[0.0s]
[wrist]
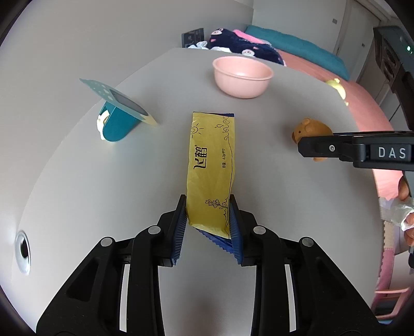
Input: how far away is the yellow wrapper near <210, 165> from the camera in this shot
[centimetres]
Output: 12
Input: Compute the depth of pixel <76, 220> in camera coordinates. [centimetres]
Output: 11
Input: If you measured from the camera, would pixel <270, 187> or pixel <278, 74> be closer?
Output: pixel <270, 187>
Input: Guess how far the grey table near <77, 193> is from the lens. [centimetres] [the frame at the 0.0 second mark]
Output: 13
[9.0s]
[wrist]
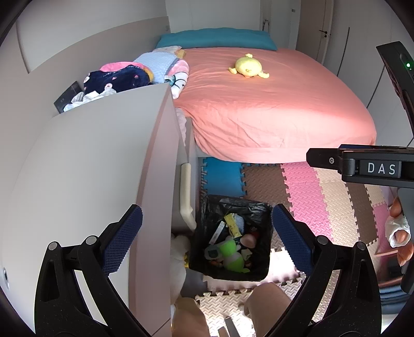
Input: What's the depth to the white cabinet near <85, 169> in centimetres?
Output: 20
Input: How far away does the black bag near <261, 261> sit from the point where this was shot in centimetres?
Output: 59
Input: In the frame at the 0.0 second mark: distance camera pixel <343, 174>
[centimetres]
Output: 15
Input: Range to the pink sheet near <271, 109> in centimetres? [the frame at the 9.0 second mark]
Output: 74
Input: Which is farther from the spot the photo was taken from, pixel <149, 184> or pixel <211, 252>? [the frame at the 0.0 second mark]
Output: pixel <149, 184>
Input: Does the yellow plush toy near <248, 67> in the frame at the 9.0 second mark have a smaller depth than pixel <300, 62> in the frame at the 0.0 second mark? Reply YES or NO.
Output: YES
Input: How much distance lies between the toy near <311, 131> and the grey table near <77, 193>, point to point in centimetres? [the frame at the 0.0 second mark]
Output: 25
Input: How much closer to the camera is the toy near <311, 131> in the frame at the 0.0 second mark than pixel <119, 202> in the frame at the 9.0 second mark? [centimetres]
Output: 5
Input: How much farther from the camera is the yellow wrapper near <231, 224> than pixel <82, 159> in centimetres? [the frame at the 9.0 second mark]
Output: 56
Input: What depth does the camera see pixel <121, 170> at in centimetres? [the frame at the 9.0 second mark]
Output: 20
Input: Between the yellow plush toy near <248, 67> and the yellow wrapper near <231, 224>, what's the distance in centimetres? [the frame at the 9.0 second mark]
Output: 94
